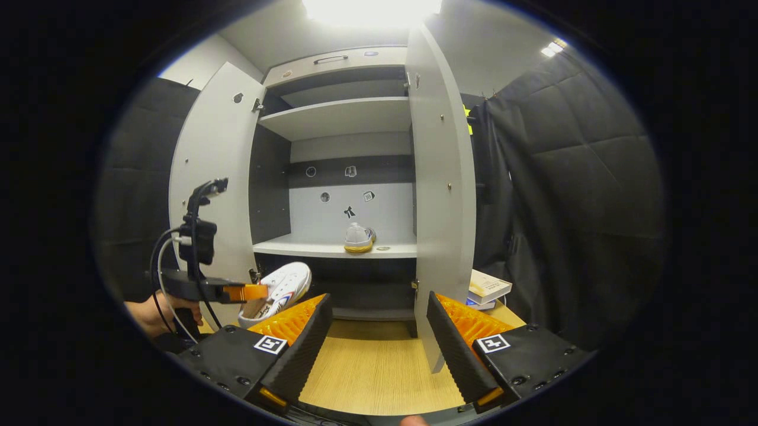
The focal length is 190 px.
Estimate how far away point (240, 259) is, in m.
0.386
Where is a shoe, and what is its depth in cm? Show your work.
Location: (362, 235)
Endpoints: (346, 234), (372, 245)
Span in the image = sqrt((372 - 346)**2 + (245 - 234)**2) = 28 px
Real span ~ 6.7 cm
Depth = focal length * real span / span in the image = 190 * 6.7 / 28 = 45.5 cm
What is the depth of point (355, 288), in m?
0.581
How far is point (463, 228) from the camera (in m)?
0.166
